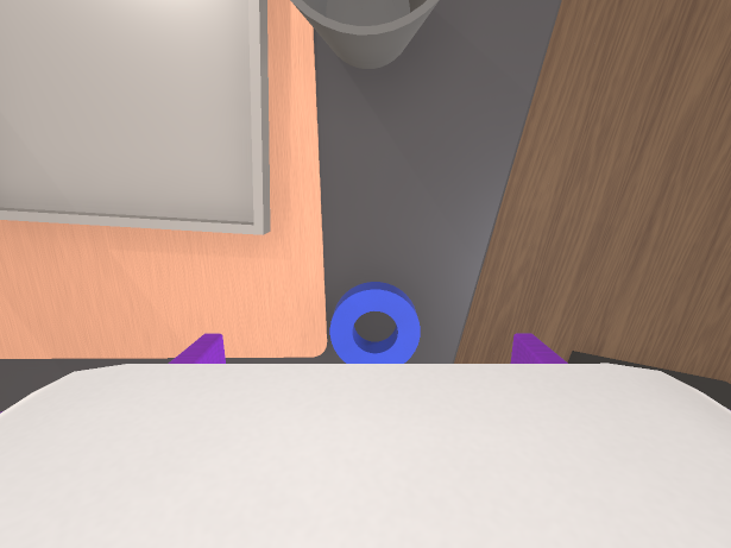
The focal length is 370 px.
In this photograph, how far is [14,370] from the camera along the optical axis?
290 mm

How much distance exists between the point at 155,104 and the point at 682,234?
1432 millimetres

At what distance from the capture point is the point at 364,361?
0.261 meters

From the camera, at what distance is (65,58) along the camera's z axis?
0.229m

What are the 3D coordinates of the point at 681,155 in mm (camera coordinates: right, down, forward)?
(933, -350, 1065)

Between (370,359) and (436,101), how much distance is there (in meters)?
0.179

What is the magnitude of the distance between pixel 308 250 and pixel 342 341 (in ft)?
0.226

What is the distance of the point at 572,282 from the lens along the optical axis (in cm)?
116.9

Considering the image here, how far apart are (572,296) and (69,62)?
1298 millimetres

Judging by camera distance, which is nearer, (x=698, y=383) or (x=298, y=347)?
(x=298, y=347)

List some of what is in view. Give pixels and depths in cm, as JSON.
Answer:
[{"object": "tray", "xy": [131, 108], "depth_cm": 23.5}]

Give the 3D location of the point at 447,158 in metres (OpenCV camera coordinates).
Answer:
(0.055, -0.077, 0.243)

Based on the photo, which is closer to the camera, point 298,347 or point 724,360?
point 298,347

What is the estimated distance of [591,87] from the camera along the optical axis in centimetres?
102.6

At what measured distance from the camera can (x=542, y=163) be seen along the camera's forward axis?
1.080 metres

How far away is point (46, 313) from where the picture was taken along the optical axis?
27.5cm

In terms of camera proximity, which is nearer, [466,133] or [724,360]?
[466,133]

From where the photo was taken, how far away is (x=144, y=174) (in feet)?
0.804
